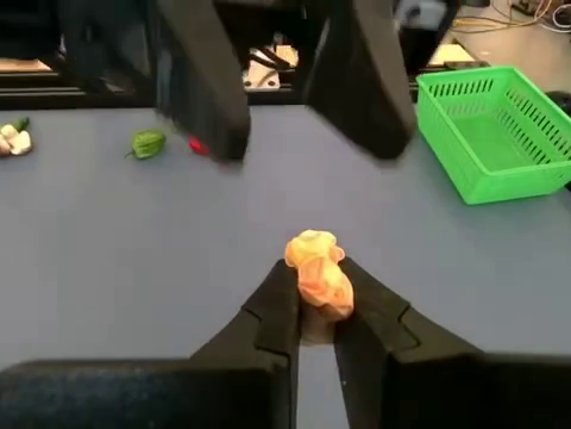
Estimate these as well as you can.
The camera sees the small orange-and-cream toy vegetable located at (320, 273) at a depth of 0.09 meters.
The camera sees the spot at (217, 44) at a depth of 0.07 meters.
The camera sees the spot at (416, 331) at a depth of 0.07 meters.
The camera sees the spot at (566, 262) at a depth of 0.33 meters.
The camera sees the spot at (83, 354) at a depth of 0.25 meters.
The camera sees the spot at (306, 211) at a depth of 0.36 meters.
